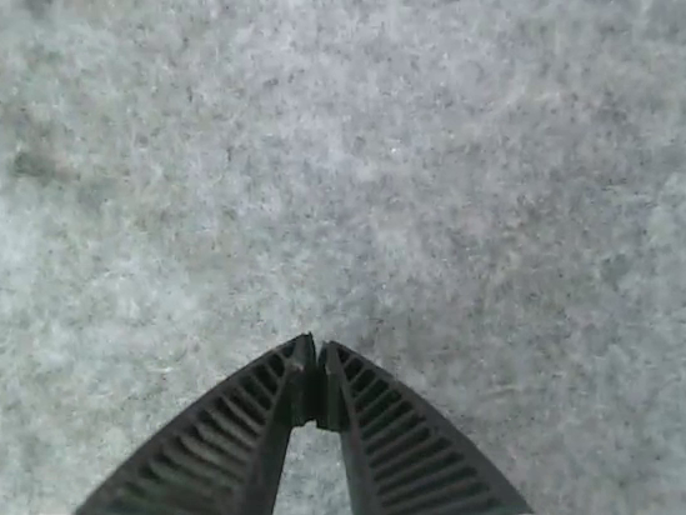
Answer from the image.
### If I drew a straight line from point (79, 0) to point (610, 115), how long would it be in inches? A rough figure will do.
6

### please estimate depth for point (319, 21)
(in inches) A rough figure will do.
6

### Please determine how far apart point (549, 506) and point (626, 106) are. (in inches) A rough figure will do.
4

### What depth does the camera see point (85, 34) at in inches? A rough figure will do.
6

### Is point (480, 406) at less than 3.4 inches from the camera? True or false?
false

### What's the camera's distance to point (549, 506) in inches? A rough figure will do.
5

